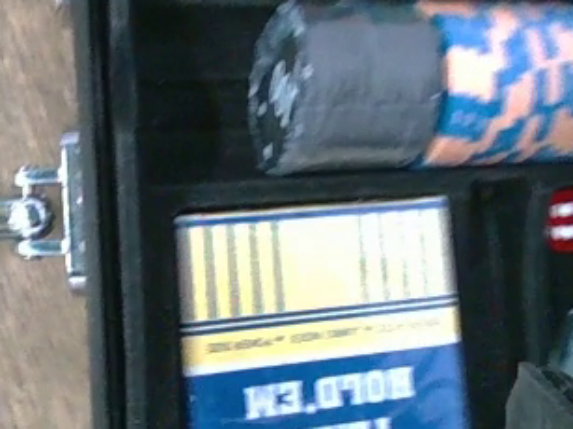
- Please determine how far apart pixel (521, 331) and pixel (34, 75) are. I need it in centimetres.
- 14.1 centimetres
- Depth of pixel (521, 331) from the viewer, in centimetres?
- 19.8 centimetres
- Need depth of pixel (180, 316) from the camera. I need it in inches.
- 6.2 inches
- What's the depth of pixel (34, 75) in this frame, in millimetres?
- 173 millimetres
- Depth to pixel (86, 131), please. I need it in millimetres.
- 144 millimetres
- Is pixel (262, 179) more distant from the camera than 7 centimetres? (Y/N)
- Y
